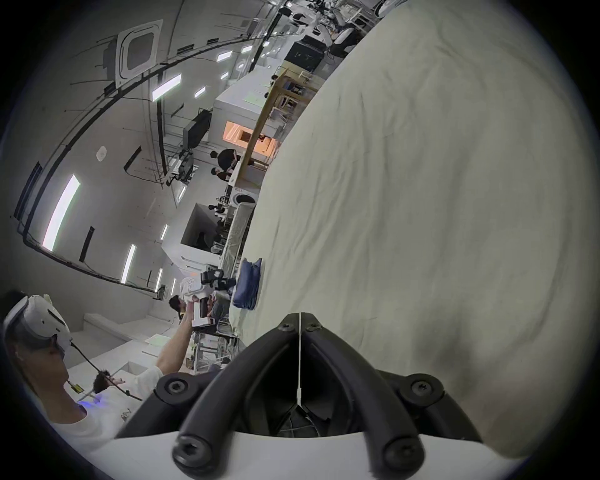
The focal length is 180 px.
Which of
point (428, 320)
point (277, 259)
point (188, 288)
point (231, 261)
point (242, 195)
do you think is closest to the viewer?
point (428, 320)

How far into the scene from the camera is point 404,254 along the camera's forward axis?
0.421 feet

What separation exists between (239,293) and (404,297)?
468mm

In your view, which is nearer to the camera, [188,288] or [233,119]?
[188,288]

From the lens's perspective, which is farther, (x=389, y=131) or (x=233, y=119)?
(x=233, y=119)

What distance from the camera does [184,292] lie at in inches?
22.41

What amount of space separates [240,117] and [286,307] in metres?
7.608

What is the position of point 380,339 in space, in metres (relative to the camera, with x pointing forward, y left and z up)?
(0.118, -0.064, -0.079)

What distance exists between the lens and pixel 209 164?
7.129 metres

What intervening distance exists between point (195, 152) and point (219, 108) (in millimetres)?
2324

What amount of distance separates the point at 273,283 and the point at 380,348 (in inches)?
11.97

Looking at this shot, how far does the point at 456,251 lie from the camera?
8.8 centimetres

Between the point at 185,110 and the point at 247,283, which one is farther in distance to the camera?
the point at 185,110

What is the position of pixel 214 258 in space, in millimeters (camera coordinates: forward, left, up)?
(6466, 3361, -733)

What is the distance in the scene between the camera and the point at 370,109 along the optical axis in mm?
230

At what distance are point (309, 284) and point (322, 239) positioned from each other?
68 mm

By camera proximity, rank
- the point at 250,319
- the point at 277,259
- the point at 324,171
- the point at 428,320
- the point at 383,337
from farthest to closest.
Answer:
1. the point at 250,319
2. the point at 277,259
3. the point at 324,171
4. the point at 383,337
5. the point at 428,320

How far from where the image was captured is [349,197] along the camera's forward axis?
224 millimetres

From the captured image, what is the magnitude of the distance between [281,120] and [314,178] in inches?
277.83

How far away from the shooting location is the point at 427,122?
0.126 metres

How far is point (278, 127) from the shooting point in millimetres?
6002

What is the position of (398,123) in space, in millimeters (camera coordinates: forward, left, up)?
(165, -120, 142)

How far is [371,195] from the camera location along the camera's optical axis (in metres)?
0.186
